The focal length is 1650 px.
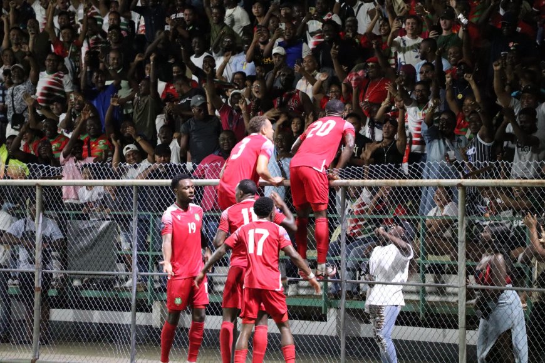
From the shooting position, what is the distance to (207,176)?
72.8 ft

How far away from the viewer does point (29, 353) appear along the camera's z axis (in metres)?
21.6

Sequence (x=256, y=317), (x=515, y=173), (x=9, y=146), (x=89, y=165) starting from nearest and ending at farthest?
(x=256, y=317) → (x=515, y=173) → (x=89, y=165) → (x=9, y=146)

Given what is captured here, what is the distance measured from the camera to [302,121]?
24375 mm

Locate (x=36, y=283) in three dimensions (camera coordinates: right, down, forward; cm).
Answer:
(-290, 125, 2023)

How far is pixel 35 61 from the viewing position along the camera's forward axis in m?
32.3

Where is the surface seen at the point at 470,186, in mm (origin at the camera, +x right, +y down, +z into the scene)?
(2084, 56, 17359)

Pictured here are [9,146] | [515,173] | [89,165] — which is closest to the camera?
[515,173]

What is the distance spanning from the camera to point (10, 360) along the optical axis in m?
20.6

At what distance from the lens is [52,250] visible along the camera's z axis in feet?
71.2

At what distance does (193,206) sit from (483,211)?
3.26 m

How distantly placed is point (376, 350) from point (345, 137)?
3.77 m

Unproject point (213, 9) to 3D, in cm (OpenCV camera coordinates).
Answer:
(-103, -304, 2906)

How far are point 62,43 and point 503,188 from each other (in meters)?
16.2

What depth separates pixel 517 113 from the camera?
22000 mm

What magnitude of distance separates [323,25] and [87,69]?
688 cm

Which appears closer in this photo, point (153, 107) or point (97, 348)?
point (97, 348)

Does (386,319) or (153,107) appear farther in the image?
(153,107)

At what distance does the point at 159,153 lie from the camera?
83.1 ft

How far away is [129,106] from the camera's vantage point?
29.6 meters

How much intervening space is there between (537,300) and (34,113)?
50.5 ft

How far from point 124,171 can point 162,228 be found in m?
7.09
